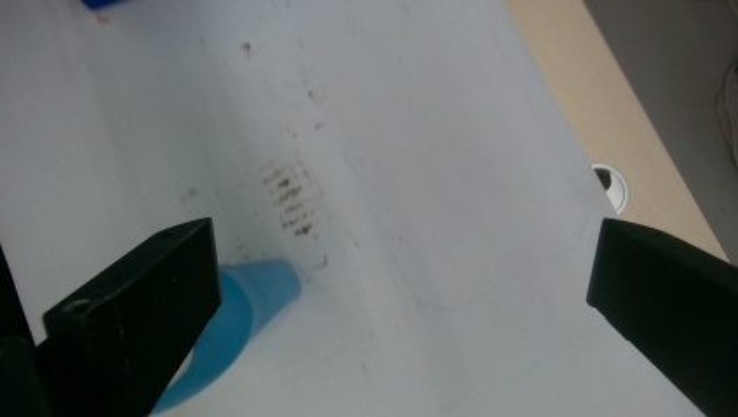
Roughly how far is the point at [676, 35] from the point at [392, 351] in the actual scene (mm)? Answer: roughly 1294 mm
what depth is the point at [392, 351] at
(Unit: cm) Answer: roughly 32.1 cm
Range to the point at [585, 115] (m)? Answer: roughly 0.372 m
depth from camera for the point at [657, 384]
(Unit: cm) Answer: roughly 32.7 cm
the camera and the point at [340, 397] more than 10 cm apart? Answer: yes
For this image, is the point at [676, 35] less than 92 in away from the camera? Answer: yes
